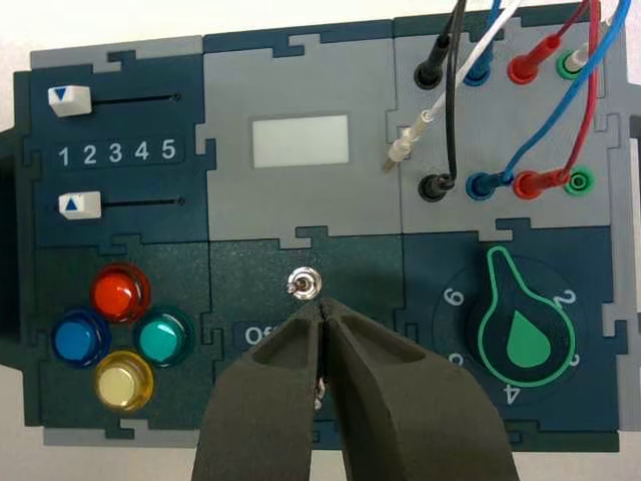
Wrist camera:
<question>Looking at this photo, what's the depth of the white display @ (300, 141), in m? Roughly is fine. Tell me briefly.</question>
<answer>Relative to the camera, the white display @ (300, 141) sits at a depth of 0.23 meters.</answer>
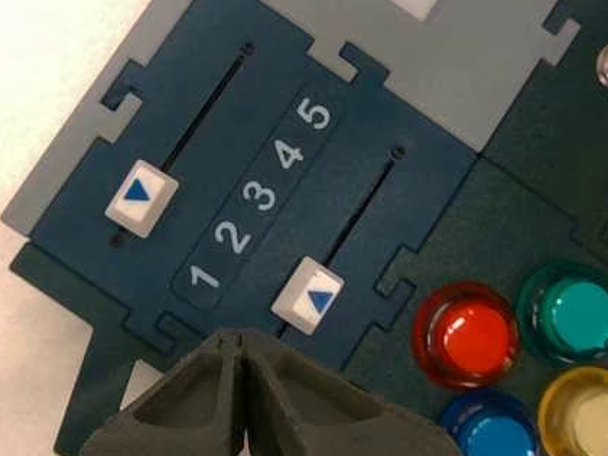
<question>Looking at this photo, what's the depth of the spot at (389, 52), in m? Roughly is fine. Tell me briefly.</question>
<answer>Relative to the camera, the spot at (389, 52) sits at a depth of 0.22 meters.</answer>
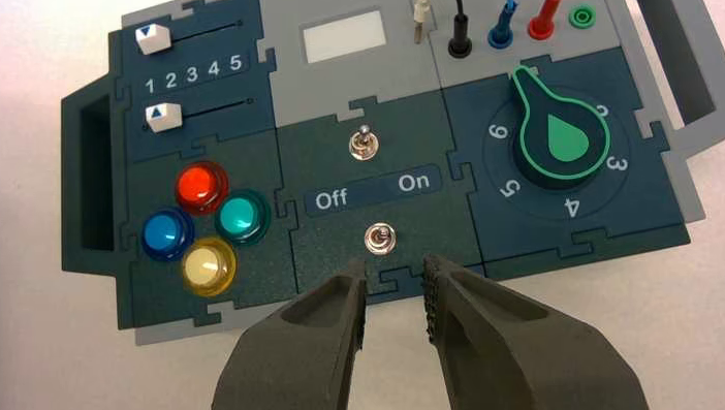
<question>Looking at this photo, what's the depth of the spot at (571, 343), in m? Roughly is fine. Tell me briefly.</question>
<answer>Relative to the camera, the spot at (571, 343) sits at a depth of 0.08 meters.</answer>
